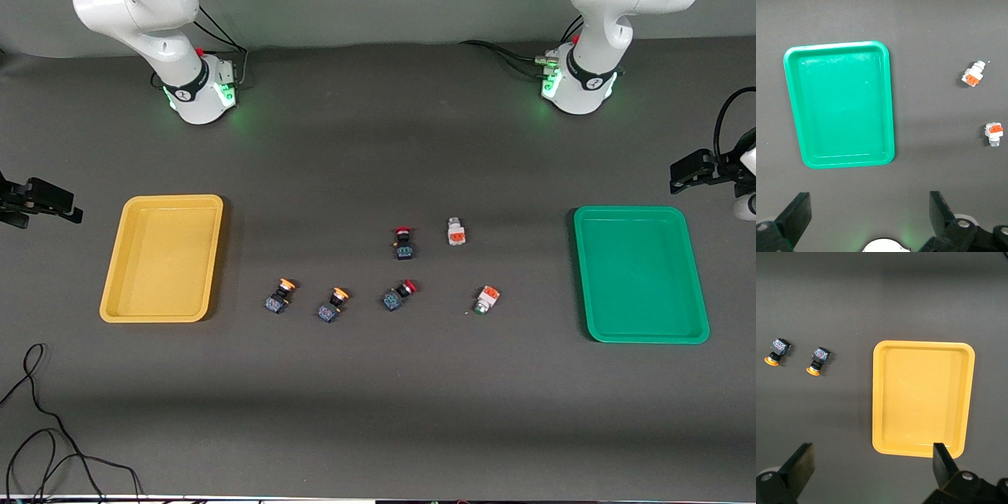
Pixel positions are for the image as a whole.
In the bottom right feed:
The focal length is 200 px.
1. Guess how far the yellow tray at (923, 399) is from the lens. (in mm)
Its depth is about 586 mm.
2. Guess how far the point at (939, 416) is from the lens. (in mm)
Its depth is about 591 mm.
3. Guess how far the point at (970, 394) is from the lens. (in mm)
Its depth is about 569 mm.
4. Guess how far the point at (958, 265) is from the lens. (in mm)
Its depth is about 509 mm.
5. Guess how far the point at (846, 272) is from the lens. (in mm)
Its depth is about 544 mm.
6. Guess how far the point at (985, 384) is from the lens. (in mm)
Its depth is about 559 mm.
